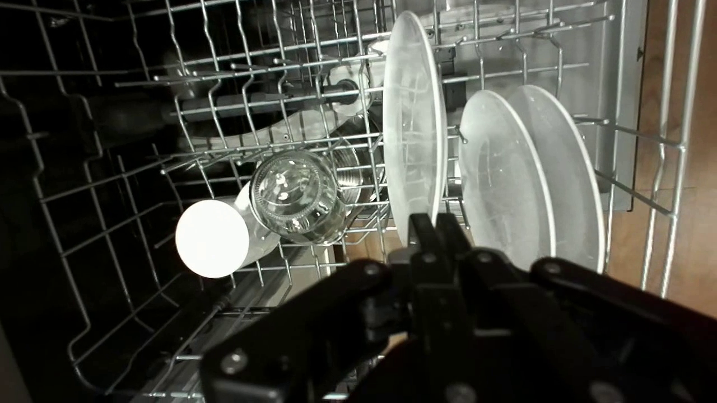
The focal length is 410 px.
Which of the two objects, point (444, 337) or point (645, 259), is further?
point (645, 259)

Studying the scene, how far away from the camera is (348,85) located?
459 mm

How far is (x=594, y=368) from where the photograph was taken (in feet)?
0.242

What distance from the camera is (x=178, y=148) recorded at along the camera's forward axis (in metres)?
0.502

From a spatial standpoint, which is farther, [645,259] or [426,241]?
[645,259]

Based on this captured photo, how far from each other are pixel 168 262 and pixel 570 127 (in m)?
0.497

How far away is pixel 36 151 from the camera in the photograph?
373 mm

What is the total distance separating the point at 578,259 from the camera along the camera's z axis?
29.4 cm

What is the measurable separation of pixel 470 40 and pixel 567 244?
9.29 inches

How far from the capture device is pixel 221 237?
420 millimetres

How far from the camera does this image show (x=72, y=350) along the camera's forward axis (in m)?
0.394

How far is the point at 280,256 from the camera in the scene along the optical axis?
564 millimetres

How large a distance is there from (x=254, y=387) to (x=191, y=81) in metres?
0.465

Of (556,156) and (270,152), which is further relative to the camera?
(270,152)

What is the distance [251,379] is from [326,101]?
0.402m

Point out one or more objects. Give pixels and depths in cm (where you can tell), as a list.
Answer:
- white mug [212, 239]: 42.3 cm
- clear glass jar [293, 193]

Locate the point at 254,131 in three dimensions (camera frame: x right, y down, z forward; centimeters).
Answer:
(-12.1, -8.1, 46.5)

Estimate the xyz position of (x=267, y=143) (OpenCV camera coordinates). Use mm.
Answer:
(-116, -74, 511)
